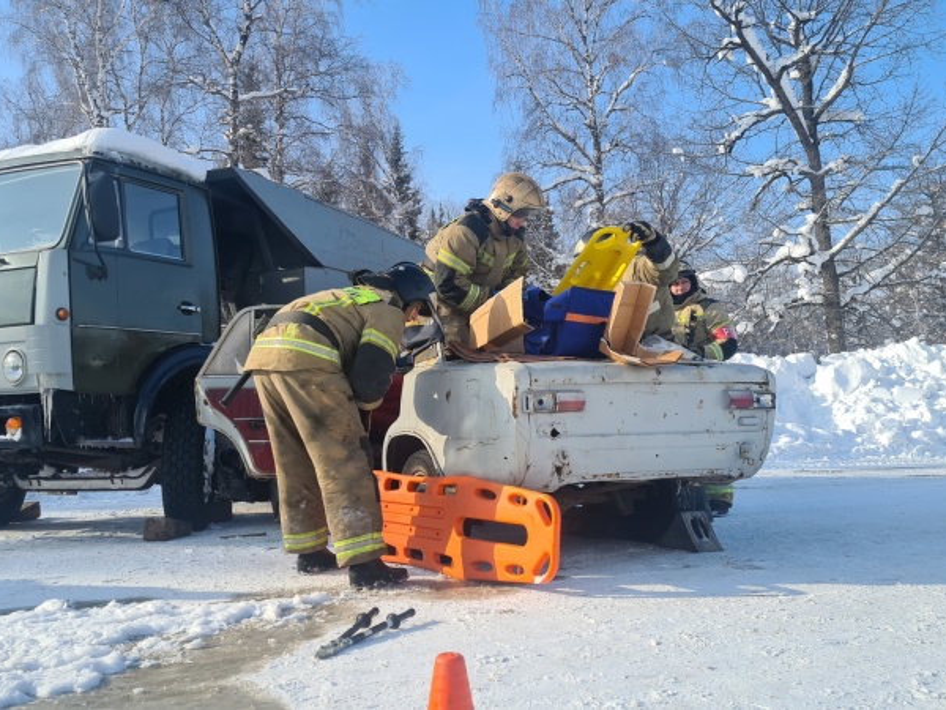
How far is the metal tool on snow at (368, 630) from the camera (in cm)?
334.0
